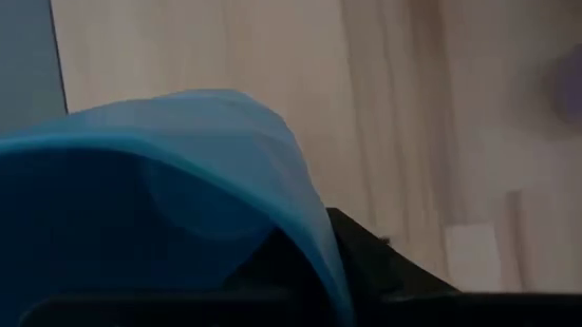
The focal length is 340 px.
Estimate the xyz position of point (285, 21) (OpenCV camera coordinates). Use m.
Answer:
(-0.005, -0.141, 0.340)

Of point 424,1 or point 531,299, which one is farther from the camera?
point 424,1

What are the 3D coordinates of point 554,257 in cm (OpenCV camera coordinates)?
(22.3, 8.0, 28.8)

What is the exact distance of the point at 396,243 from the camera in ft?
1.05

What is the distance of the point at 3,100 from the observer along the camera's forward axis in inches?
52.70

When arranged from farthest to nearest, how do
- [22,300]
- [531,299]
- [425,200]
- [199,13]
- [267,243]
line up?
[425,200]
[199,13]
[22,300]
[267,243]
[531,299]

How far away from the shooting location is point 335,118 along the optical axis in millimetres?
331

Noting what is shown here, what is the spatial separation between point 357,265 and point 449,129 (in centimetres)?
27.3

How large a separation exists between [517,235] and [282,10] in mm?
300

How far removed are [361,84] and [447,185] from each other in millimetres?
120

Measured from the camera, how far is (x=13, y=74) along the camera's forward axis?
130.8 centimetres

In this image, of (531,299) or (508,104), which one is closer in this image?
(531,299)

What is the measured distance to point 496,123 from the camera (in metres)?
0.29

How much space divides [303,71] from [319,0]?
2.71 inches

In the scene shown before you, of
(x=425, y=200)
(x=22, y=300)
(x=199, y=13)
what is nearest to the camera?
(x=22, y=300)

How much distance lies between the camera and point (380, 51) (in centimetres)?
31.8

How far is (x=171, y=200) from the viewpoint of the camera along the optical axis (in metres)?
0.16

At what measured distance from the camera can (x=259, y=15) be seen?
0.34 metres

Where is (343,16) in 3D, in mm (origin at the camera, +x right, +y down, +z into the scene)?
(50, -140, 325)

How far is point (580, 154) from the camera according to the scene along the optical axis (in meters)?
0.28

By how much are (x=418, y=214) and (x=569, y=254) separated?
12.3 cm

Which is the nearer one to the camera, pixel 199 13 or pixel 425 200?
pixel 199 13

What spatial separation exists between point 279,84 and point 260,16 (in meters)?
0.07
